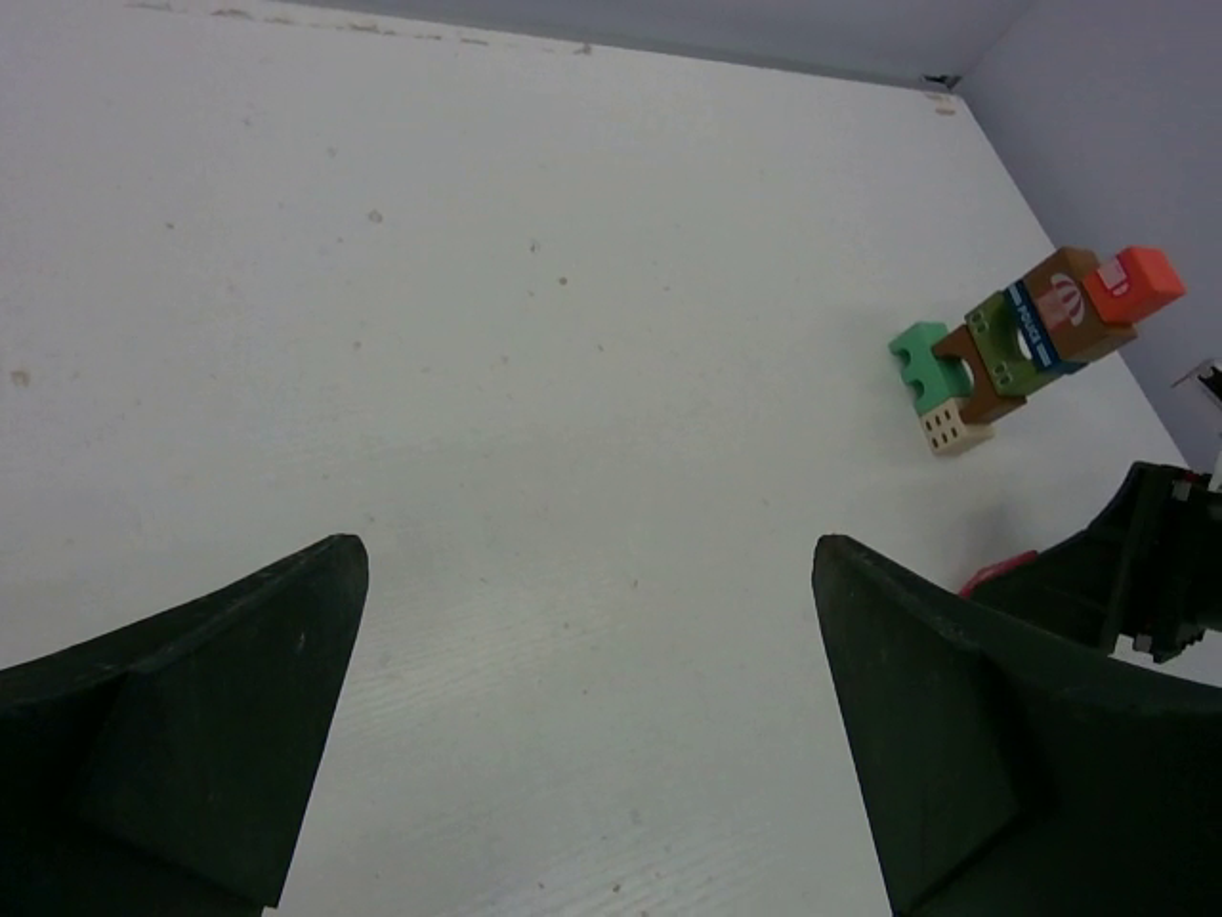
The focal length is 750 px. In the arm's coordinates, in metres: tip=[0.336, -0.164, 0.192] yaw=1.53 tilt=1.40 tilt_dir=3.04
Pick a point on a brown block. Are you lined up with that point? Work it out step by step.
Brown block: at (1083, 339)
Going straight down, the gripper lands at: (418, 752)
Offset right in the image ~ 0.334 m
Offset up in the image ~ 0.233 m
Image right, in the arm's axes = (cos(yaw), sin(yaw)) = (cos(1.53), sin(1.53)) = (0.041, 0.999)
Image up, in the arm's axes = (-sin(yaw), cos(yaw)) = (-0.999, 0.041)
Move = offset right * image right + offset up * image up = 0.334 * (0.041, 0.999) + 0.233 * (-0.999, 0.041) = (-0.219, 0.343) m
New position = tip + move = (0.336, -0.164) + (-0.219, 0.343) = (0.117, 0.179) m
Length of the move = sqrt((-0.219)**2 + 0.343**2) = 0.407 m
Lined up (within 0.02 m)? 0.407 >= 0.02, so no
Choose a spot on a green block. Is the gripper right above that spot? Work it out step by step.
Green block: at (936, 381)
Going straight down, the gripper lands at: (418, 752)
Offset right in the image ~ 0.313 m
Offset up in the image ~ 0.259 m
Image right, in the arm's axes = (cos(yaw), sin(yaw)) = (cos(1.53), sin(1.53)) = (0.041, 0.999)
Image up, in the arm's axes = (-sin(yaw), cos(yaw)) = (-0.999, 0.041)
Move = offset right * image right + offset up * image up = 0.313 * (0.041, 0.999) + 0.259 * (-0.999, 0.041) = (-0.246, 0.323) m
New position = tip + move = (0.336, -0.164) + (-0.246, 0.323) = (0.090, 0.159) m
Length of the move = sqrt((-0.246)**2 + 0.323**2) = 0.406 m
Lined up (within 0.02 m)? 0.406 >= 0.02, so no
